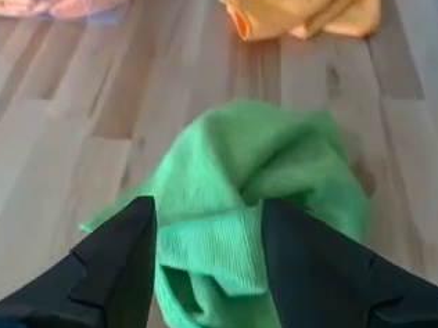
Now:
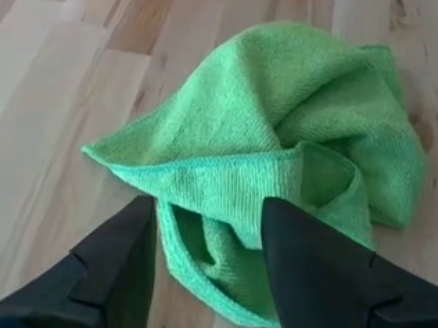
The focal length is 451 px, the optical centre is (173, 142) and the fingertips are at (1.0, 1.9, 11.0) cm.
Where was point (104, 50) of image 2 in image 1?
[90, 139]
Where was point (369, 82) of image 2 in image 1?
[314, 144]
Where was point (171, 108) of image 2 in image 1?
[153, 183]
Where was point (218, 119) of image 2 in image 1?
[193, 188]
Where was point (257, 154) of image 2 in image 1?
[227, 213]
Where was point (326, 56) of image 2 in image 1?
[278, 125]
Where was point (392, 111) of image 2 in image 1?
[336, 166]
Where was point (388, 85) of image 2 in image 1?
[331, 144]
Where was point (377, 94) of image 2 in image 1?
[322, 153]
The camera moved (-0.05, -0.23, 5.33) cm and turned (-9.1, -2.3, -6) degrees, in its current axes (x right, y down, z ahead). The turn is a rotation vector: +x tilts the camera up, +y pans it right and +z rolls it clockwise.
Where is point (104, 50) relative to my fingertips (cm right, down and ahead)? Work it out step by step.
Match in image 1: (90, 139)
Lens distortion: small
With the camera's turn undone = (90, 139) rotated by (9.1, 2.3, 6) degrees = (112, 59)
Parallax in y = 59 - 50 = 9 px, too small to triangulate
Depth by eye ~ 35.5 cm
Right of the camera = (x - centre x) * depth / focal length = (104 - 173) * 35.5 / 451 = -5.4 cm
Down from the camera = (y - centre y) * depth / focal length = (50 - 142) * 35.5 / 451 = -7.2 cm
From the fingertips = (right, down, depth) - fingertips = (-5.4, -7.2, 35.5) - (1.0, 1.9, 11.0) = (-6.4, -9.1, 24.5) cm
Would the fingertips close on that exact spot? no
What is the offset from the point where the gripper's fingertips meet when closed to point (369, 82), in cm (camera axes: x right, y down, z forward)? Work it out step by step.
Match in image 1: (314, 144)
Lens distortion: small
With the camera's turn undone = (314, 144) rotated by (9.1, 2.3, 6) degrees = (338, 88)
Parallax in x = 338 - 369 = -31 px
Pixels from centre = 338 - 173 = 165 px
Depth = (focal length * move right - pixels from centre * move ahead) / parallax = (451 * (-0.05) - 165 * 5.33) / (-31) = (-22.55 - 879.45) / (-31) = -902 / (-31) = 29.1 cm
Right of the camera = (x - centre x) * depth / focal length = (369 - 173) * 29.1 / 451 = 12.6 cm
Down from the camera = (y - centre y) * depth / focal length = (82 - 142) * 29.1 / 451 = -3.9 cm
From the fingertips = (right, down, depth) - fingertips = (12.6, -3.9, 29.1) - (1.0, 1.9, 11.0) = (11.6, -5.8, 18.1) cm
Would the fingertips close on that exact spot? no
